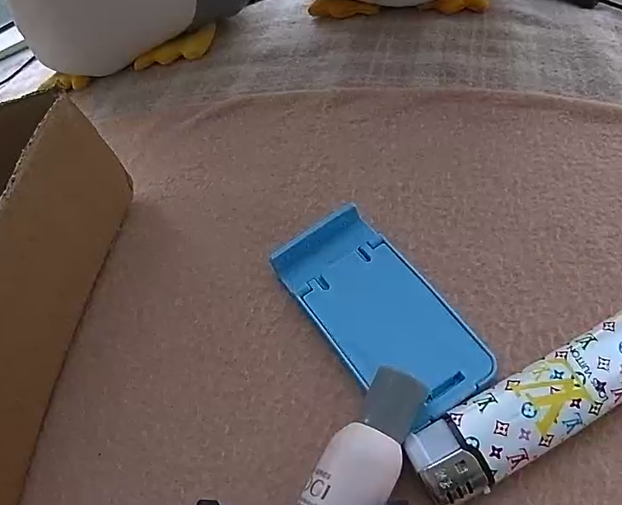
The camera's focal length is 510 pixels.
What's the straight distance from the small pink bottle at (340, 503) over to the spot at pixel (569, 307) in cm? Around 9.2 centimeters.
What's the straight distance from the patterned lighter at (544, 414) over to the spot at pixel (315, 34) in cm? Around 24.1 centimeters.
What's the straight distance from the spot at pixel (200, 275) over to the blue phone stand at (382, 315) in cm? Around 7.2 centimeters.
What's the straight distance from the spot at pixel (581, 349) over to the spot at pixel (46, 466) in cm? Around 18.1 centimeters.
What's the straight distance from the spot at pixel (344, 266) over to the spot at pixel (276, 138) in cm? Around 8.2 centimeters.
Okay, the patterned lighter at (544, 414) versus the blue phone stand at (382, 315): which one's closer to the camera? The patterned lighter is closer to the camera.
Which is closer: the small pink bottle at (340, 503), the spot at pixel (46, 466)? That's the small pink bottle at (340, 503).
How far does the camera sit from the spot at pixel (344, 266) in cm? Its depth is about 16.6 centimeters.
